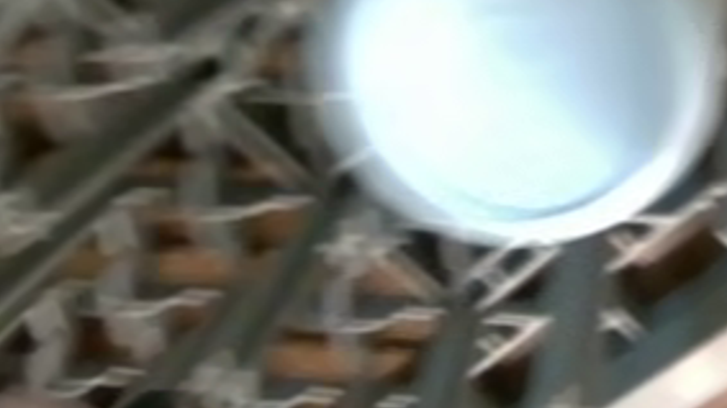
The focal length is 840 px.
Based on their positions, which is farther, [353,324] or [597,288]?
[353,324]

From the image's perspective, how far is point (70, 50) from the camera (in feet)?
0.792

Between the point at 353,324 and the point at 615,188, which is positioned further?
the point at 353,324

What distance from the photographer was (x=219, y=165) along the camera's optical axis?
0.252 metres

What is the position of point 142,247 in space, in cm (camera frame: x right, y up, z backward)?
(-7.0, -1.4, -28.5)

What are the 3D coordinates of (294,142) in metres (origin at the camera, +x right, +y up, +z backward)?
(-0.019, 0.018, -0.243)

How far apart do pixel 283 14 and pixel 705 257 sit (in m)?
0.135

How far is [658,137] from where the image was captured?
0.421ft

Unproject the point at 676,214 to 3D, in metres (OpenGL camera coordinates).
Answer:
(0.079, -0.003, -0.202)

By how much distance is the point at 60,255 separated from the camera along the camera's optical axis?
0.247 m

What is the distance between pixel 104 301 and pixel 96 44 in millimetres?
91

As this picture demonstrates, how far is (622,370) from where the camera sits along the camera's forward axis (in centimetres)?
24.0

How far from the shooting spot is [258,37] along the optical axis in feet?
0.736

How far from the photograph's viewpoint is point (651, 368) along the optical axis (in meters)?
0.231

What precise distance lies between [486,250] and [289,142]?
0.211 ft

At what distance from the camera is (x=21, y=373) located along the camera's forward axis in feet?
1.047

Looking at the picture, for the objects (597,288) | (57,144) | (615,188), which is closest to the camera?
(615,188)

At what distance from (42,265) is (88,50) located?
2.37 inches

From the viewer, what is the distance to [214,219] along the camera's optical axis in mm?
253

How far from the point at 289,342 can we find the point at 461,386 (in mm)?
67

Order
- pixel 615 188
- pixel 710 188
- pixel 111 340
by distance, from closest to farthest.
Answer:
pixel 615 188, pixel 710 188, pixel 111 340

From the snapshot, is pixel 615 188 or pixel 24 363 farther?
pixel 24 363

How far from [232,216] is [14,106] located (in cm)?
7.8
